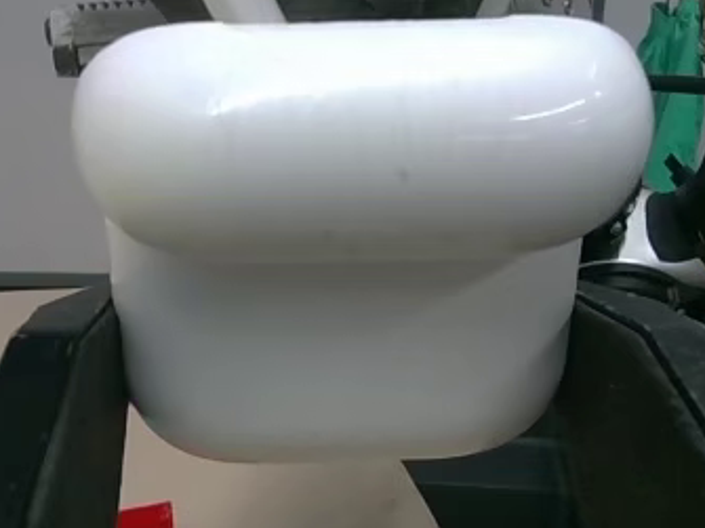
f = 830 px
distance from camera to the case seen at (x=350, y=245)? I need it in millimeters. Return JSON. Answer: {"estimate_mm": 75}
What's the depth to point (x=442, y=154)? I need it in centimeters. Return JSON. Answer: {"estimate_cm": 7}
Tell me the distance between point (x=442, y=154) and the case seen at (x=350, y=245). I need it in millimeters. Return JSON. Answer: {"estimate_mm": 12}
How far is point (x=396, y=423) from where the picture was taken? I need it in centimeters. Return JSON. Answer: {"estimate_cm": 9}
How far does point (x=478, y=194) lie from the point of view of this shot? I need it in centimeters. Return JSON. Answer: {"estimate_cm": 7}
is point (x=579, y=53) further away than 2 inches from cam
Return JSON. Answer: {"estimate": true}
